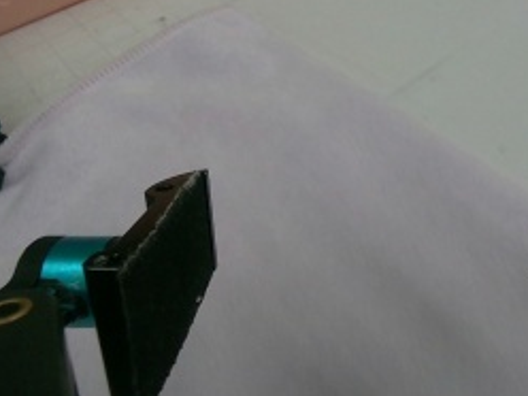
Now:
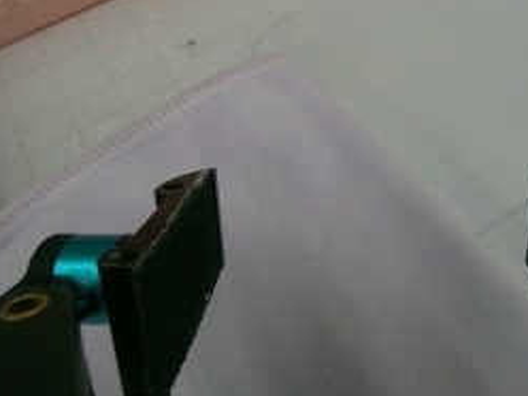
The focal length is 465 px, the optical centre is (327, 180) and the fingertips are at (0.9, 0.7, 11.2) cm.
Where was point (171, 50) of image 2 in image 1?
[146, 24]
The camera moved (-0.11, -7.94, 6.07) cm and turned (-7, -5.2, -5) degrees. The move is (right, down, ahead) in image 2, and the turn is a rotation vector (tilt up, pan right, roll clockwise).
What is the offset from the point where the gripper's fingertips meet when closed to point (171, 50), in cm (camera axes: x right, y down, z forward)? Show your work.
Same point in image 1: (146, 24)
Lens distortion: small
Corrected for the turn = (146, 24) rotated by (7, 5.2, 5) degrees = (202, -50)
Parallax in y = -50 - 50 = -100 px
Pixels from centre = -50 - 180 = -230 px
Depth = (focal length × move down - pixels from centre × move ahead) / parallax = (465 × (-7.94) - (-230) × 6.07) / (-100) = (-3692.1 - (-1396.1)) / (-100) = -2296 / (-100) = 23.0 cm
Right of the camera = (x - centre x) × depth / focal length = (171 - 327) × 23.0 / 465 = -7.7 cm
Down from the camera = (y - centre y) × depth / focal length = (50 - 180) × 23.0 / 465 = -6.4 cm
Offset = (right, down, depth) - fingertips = (-7.7, -6.4, 23.0) - (0.9, 0.7, 11.2) = (-8.6, -7.1, 11.8) cm
Between the fingers? no
